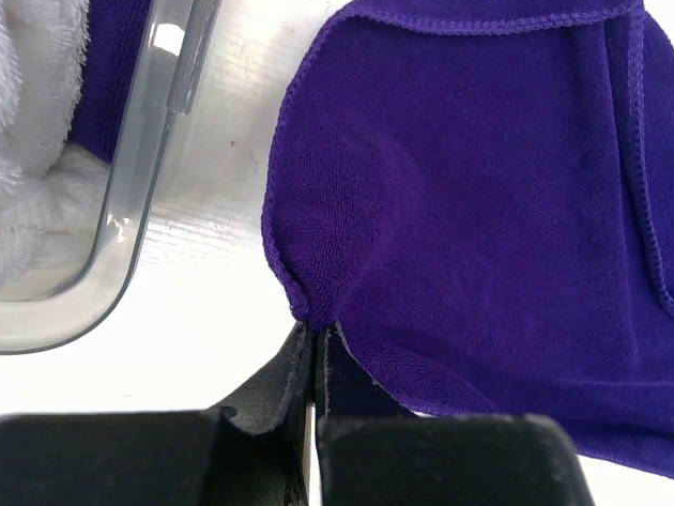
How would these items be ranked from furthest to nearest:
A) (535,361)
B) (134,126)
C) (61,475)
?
1. (535,361)
2. (134,126)
3. (61,475)

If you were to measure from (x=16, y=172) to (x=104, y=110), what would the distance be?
47 millimetres

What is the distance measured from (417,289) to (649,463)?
19.3 cm

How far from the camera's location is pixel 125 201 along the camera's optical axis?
0.403 feet

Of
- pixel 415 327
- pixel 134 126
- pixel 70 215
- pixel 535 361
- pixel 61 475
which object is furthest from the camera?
pixel 535 361

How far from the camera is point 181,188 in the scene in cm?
20.7

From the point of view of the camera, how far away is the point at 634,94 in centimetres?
20.3

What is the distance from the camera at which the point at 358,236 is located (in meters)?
0.169

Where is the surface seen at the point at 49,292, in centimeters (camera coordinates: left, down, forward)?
(9.1, 1.3, 13.2)

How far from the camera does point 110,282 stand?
0.129 meters

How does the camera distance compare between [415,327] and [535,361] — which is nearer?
[415,327]

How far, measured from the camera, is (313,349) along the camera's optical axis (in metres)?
0.114

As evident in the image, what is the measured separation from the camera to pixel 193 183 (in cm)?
20.7

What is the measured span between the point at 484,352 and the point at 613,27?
6.84 inches

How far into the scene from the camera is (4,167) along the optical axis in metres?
0.113

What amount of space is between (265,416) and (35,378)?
223 millimetres

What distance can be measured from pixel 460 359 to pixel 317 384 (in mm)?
155

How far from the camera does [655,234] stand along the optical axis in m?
0.230

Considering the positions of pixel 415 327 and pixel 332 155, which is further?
pixel 415 327

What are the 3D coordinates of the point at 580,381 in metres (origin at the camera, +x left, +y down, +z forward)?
(-0.147, 0.077, 0.246)

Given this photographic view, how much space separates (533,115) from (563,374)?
15.1cm

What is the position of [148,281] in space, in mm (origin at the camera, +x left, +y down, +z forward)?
(99, 15, 218)

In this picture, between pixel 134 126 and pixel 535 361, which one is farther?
pixel 535 361
